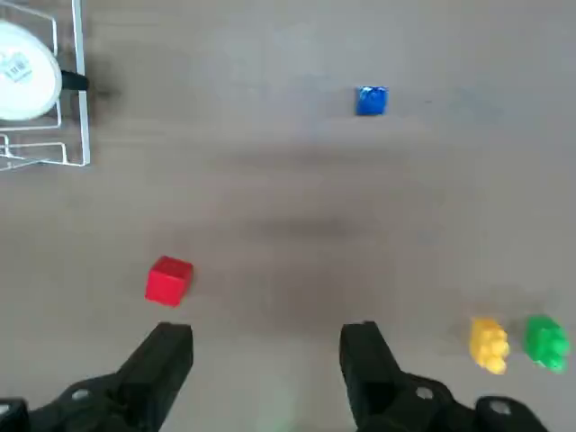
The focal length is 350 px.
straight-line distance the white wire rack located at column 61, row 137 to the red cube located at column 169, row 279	24.4 centimeters
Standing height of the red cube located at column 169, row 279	5.2 centimeters
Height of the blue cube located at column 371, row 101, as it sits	4.1 centimeters
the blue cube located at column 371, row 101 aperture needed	3.5 centimeters
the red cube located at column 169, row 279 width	5.7 centimeters
